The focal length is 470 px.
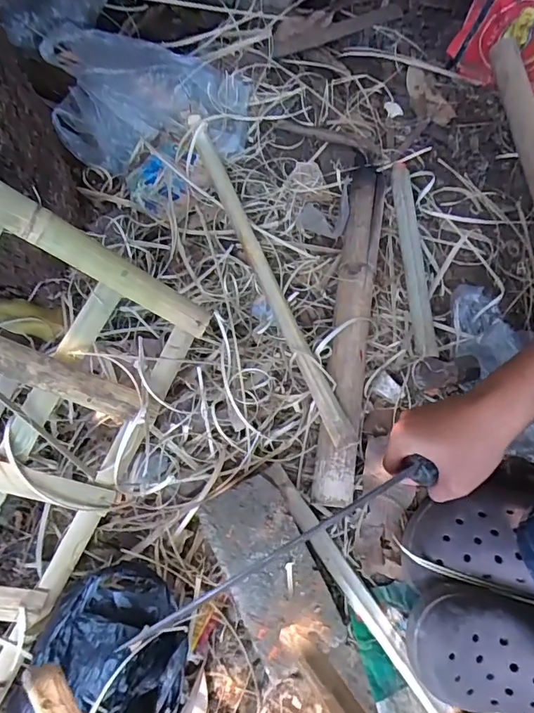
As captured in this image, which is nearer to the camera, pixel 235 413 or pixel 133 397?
pixel 133 397

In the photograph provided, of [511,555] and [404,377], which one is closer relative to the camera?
[511,555]

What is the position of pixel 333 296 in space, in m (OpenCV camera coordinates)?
(0.084, -0.076, 0.594)

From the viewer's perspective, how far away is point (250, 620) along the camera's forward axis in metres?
0.426

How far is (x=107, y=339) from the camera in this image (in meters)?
0.531

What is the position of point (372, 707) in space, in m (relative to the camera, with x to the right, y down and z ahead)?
(0.102, 0.341, 0.458)

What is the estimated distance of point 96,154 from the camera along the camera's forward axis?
2.010 feet

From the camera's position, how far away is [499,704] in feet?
1.399

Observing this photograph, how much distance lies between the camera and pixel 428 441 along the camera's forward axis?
389mm

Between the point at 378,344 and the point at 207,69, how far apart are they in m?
0.460

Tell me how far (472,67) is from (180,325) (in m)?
0.611

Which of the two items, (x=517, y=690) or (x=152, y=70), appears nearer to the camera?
(x=517, y=690)

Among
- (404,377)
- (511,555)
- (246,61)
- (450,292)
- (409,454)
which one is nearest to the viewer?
(409,454)

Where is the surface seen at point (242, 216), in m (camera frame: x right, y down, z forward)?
(-0.031, -0.177, 0.595)

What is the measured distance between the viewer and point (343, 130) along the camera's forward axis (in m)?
0.665

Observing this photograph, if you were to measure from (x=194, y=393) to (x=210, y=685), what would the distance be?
292 mm

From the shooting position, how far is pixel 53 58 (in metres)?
0.607

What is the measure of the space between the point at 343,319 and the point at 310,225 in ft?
0.417

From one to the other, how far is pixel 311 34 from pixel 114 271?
525 mm

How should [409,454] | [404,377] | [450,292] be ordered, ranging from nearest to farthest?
[409,454] → [404,377] → [450,292]

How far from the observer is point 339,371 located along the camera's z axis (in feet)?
1.699

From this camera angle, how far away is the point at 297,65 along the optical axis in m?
0.682

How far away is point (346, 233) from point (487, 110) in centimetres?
33.3
